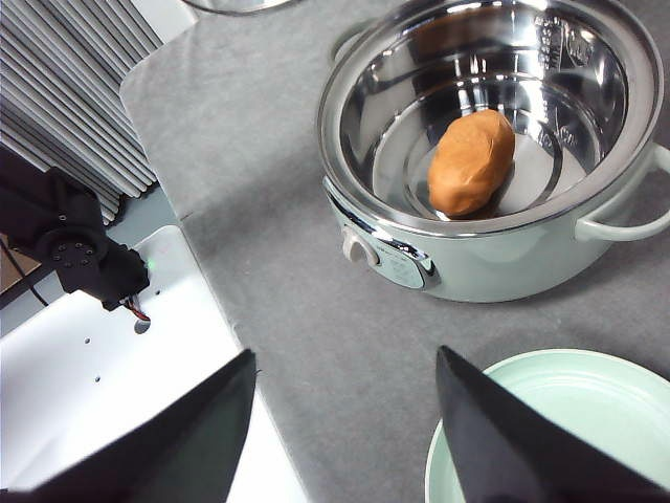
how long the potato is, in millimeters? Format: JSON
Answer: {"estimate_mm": 89}
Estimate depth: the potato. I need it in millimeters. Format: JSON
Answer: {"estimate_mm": 356}
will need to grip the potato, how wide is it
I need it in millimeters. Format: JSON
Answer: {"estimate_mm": 60}
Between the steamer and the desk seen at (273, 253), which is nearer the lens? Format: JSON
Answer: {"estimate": "steamer"}
